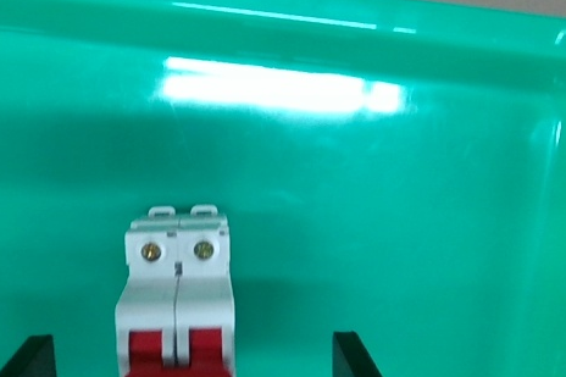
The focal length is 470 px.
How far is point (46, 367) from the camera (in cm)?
14.3
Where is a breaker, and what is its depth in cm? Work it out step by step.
Position in the image: (175, 308)
Edges: (116, 325), (233, 321)
Size in the image = √((233 - 116)² + (325 - 321)²) = 117 px
True size ≈ 3.7 cm
Depth = focal length · true size / size in the image = 470 · 3.7 / 117 = 14.9 cm
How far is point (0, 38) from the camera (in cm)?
19.0
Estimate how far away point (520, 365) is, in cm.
21.2
